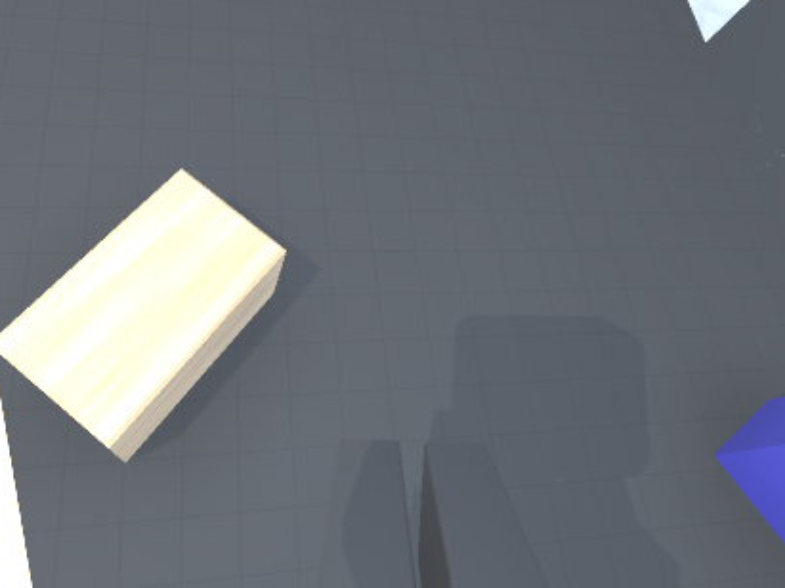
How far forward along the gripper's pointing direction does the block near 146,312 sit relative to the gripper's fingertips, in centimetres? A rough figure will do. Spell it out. Eight centimetres.
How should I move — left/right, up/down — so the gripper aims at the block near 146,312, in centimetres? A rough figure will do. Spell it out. Seven centimetres left, zero centimetres up.
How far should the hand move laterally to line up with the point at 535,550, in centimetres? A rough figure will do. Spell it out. Five centimetres right.
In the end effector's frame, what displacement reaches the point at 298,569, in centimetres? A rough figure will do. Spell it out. Two centimetres left, eight centimetres down, eight centimetres forward.
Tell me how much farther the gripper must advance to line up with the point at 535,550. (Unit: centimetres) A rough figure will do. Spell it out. Nine centimetres.
